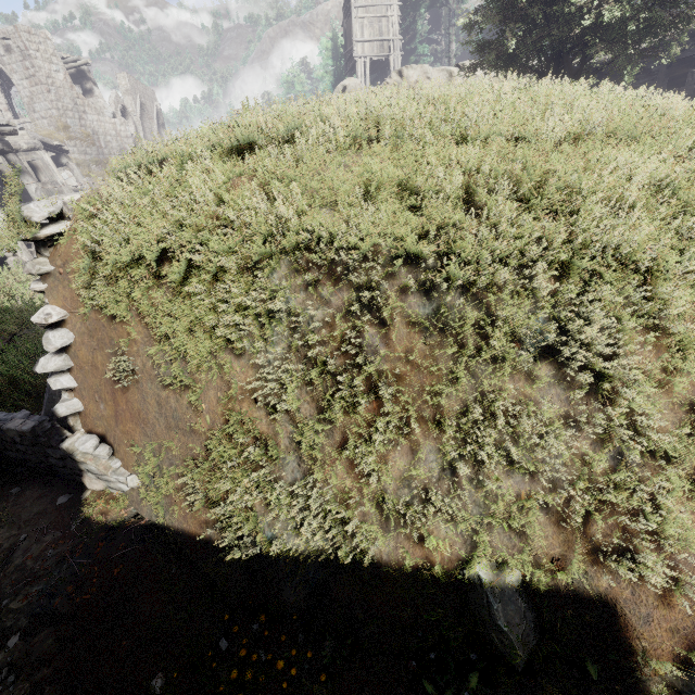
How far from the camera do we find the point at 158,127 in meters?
35.4

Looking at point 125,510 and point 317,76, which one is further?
point 317,76

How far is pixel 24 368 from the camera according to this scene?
19.5ft

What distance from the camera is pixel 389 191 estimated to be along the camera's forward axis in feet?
8.55

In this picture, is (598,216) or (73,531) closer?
(598,216)

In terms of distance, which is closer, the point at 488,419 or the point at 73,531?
the point at 488,419

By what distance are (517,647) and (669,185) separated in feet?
10.1

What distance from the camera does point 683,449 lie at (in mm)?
2201

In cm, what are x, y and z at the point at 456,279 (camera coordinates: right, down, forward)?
(78, -48, 247)

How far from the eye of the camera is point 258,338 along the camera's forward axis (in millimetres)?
2820

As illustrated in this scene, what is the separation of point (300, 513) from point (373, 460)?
0.74m

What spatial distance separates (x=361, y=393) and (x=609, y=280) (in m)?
1.83

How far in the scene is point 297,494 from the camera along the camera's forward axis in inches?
108

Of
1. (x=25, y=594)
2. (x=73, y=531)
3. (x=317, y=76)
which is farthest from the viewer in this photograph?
(x=317, y=76)

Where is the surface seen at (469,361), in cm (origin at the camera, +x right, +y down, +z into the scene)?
(87, 10, 249)

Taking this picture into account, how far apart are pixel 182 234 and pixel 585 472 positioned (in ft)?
11.2

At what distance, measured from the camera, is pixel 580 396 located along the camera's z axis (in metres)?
2.24

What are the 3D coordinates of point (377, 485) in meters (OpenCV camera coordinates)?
(0.22, 1.03, 2.58)

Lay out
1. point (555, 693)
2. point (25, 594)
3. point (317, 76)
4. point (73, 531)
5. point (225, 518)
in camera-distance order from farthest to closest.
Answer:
1. point (317, 76)
2. point (73, 531)
3. point (25, 594)
4. point (225, 518)
5. point (555, 693)

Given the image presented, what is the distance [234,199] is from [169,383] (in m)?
1.78

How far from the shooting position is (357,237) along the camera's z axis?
2.67 m

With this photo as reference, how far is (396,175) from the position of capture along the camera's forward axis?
277cm

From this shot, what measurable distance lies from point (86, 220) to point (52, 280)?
71cm
